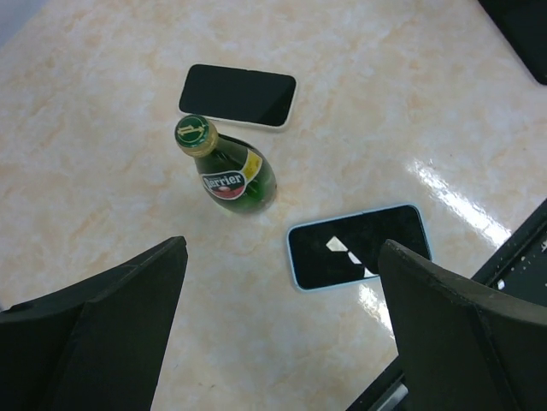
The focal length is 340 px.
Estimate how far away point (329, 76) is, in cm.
42.1
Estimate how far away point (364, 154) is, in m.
0.396
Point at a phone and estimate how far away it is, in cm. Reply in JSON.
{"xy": [231, 94], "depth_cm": 42.4}
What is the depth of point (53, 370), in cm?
6.6
